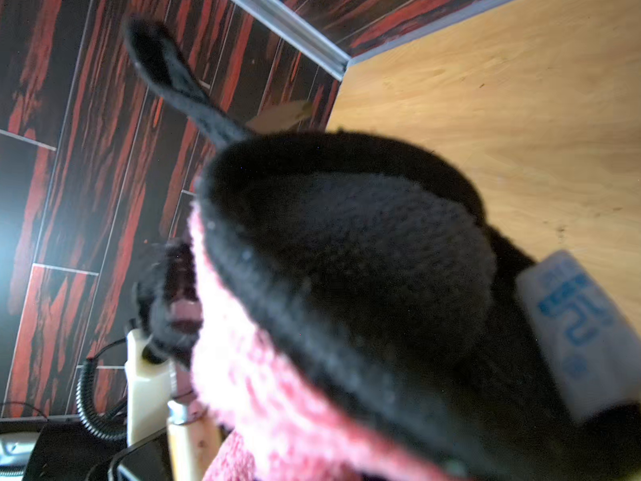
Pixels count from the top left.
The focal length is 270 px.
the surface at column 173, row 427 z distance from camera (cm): 16.3
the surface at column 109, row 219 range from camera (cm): 57.1
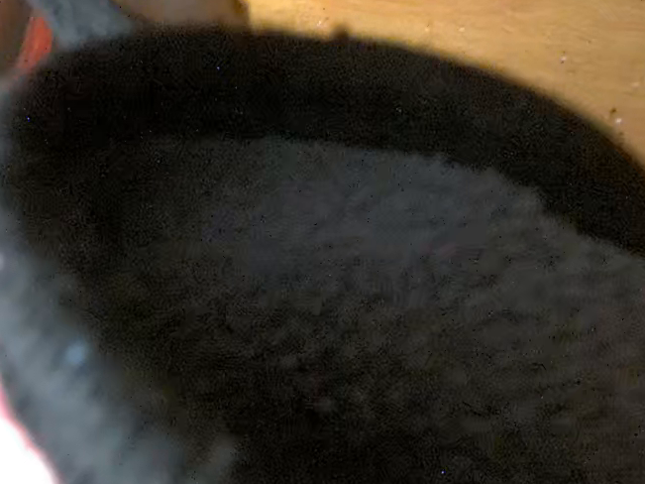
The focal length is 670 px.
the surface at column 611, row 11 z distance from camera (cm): 34.1
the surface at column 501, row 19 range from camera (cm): 37.9
